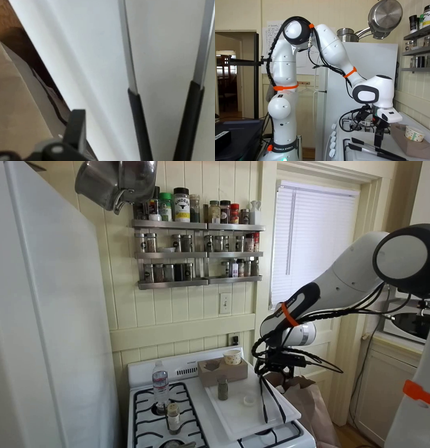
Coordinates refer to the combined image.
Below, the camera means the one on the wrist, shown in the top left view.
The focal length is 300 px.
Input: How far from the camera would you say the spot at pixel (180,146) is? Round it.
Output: 0.22 m.
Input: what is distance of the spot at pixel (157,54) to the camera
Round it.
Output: 0.21 m.
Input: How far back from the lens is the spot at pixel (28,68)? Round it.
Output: 0.60 m.
